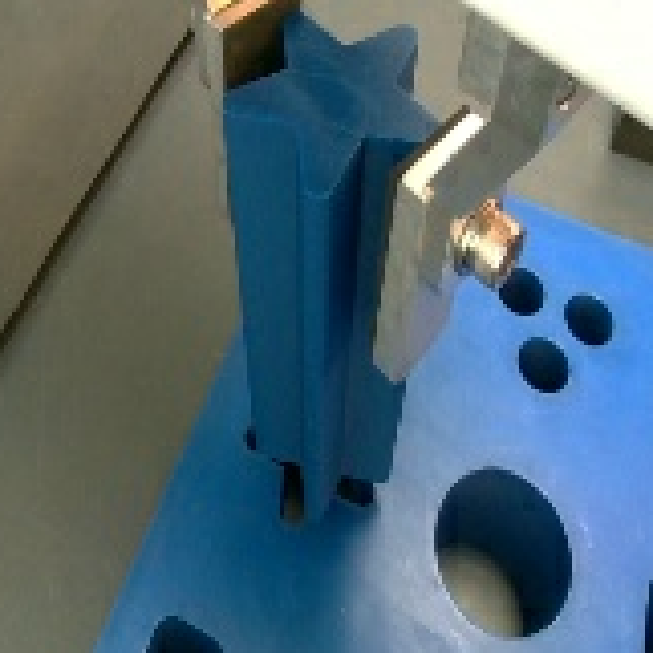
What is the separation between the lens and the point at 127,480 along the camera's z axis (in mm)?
261

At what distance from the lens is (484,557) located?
0.250 meters

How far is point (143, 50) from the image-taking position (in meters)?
0.363

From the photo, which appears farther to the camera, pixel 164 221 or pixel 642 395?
pixel 164 221

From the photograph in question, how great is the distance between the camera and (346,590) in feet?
0.637

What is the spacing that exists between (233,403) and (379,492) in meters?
0.056

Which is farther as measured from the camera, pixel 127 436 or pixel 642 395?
pixel 127 436

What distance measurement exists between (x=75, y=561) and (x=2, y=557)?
0.098ft

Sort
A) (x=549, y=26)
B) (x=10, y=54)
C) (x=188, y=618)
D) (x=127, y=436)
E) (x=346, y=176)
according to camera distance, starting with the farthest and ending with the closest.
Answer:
(x=10, y=54)
(x=127, y=436)
(x=188, y=618)
(x=346, y=176)
(x=549, y=26)

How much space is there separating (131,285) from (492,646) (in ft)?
0.680

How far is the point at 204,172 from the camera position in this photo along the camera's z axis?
1.133 feet

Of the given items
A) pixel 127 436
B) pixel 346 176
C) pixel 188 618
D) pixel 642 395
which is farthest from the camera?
pixel 127 436

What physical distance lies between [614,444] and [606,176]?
172 mm

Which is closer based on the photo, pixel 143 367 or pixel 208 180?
pixel 143 367

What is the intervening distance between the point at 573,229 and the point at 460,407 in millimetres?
86

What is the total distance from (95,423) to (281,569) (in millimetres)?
119

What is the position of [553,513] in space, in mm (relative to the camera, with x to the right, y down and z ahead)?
(75, 46, 211)

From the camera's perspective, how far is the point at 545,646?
190 millimetres

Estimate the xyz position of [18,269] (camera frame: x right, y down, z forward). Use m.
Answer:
(-0.146, -0.020, 0.293)

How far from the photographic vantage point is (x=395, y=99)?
0.429ft

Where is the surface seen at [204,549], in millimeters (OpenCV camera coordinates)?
(-39, 53, 198)

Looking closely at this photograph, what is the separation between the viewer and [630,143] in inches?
14.32

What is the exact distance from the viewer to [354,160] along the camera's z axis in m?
0.120
